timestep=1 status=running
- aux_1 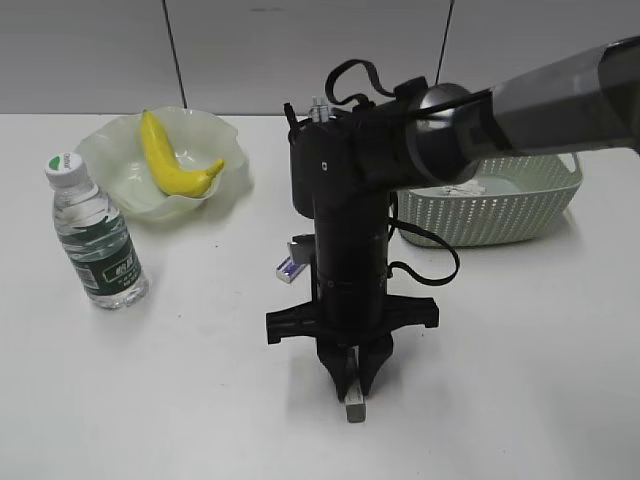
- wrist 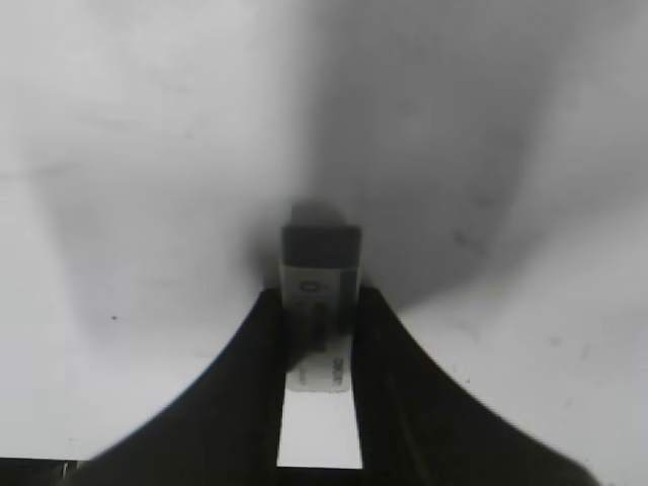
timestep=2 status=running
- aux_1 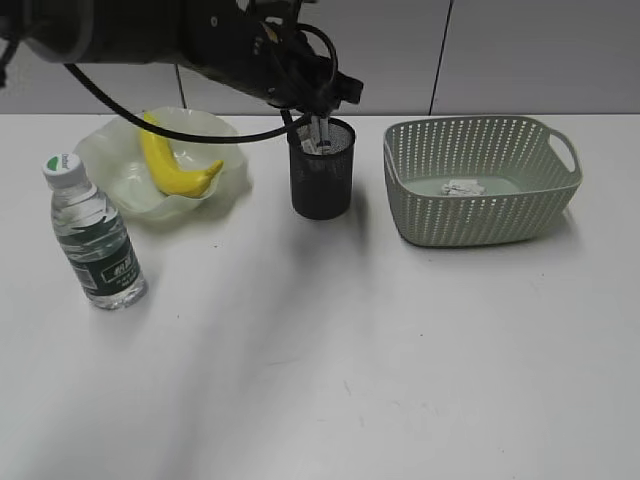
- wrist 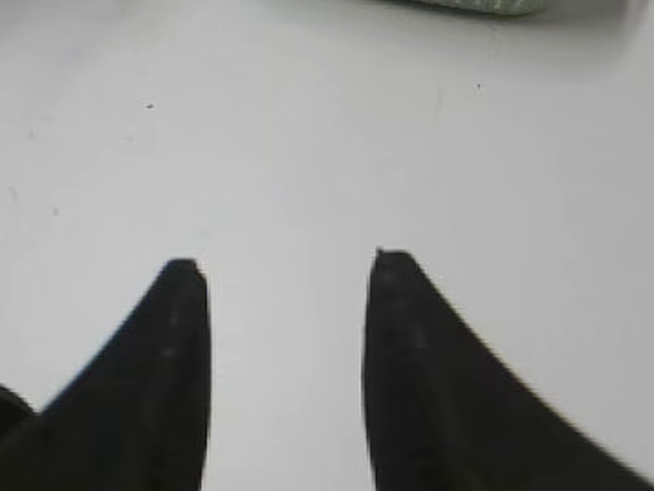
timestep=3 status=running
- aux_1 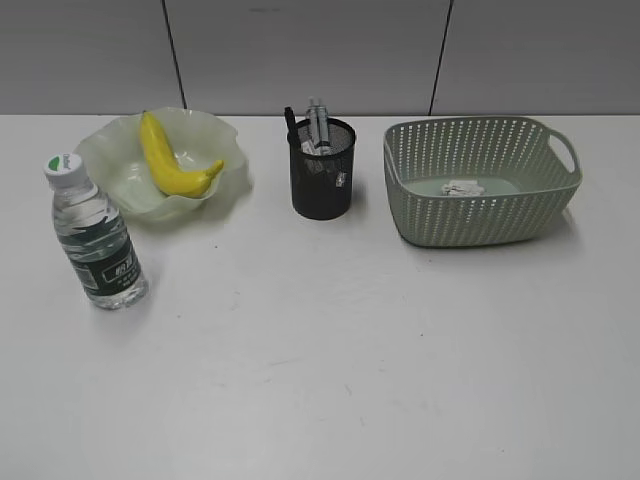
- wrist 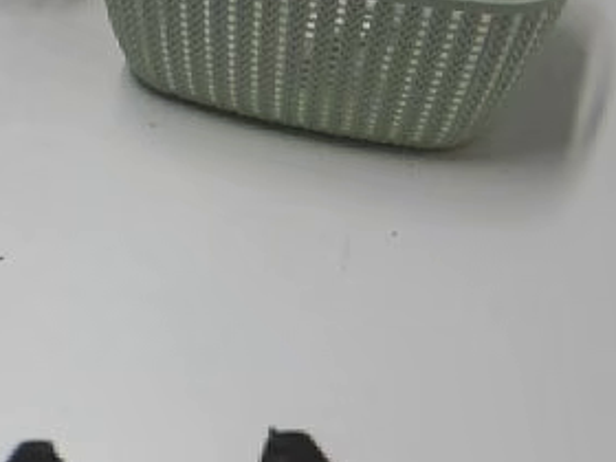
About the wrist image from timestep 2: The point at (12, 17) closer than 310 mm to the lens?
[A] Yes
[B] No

[B] No

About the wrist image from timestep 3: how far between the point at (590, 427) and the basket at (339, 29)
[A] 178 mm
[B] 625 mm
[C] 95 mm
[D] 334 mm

[A] 178 mm

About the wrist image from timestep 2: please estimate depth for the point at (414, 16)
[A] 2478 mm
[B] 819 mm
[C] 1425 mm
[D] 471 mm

[D] 471 mm

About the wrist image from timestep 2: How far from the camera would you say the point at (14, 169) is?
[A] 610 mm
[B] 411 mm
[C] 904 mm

[B] 411 mm

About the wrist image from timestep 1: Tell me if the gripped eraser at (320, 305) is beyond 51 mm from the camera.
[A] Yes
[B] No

[A] Yes

